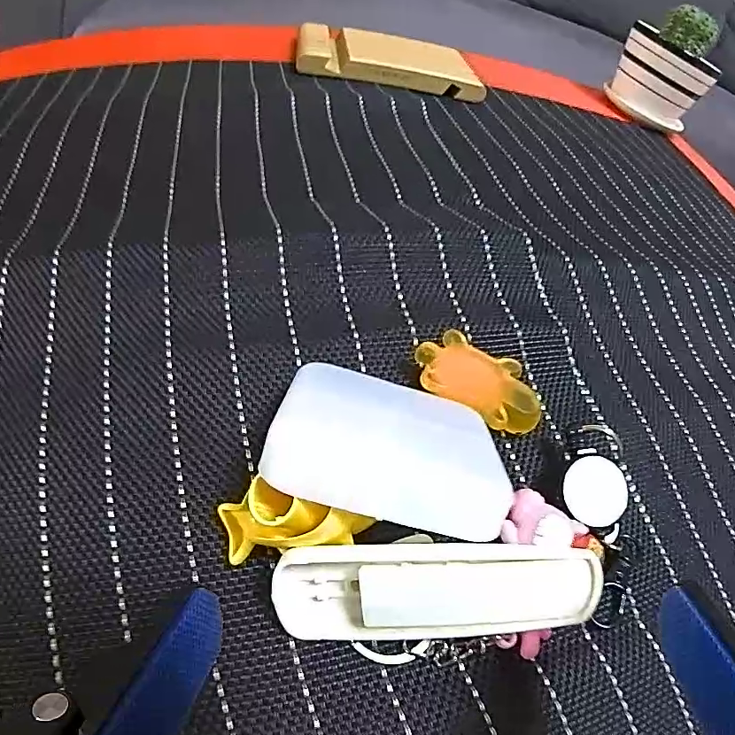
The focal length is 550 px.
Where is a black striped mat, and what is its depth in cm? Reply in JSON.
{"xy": [81, 374], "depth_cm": 13.5}
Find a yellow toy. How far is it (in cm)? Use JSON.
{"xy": [275, 520], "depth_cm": 11.1}
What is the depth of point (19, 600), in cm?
10.0
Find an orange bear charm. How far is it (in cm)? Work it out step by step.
Pixel: (477, 378)
Edge pixels: (418, 343), (541, 417)
Span in the image = sqrt((541 - 418)**2 + (417 - 343)**2) = 144 px
Physical span ~ 4.5 cm
Distance from the camera = focal length * physical span / span in the image = 550 * 4.5 / 144 = 17.2 cm
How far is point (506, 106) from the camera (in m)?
0.335
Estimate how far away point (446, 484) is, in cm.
11.9
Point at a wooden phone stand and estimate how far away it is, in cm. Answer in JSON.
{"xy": [386, 64], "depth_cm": 28.4}
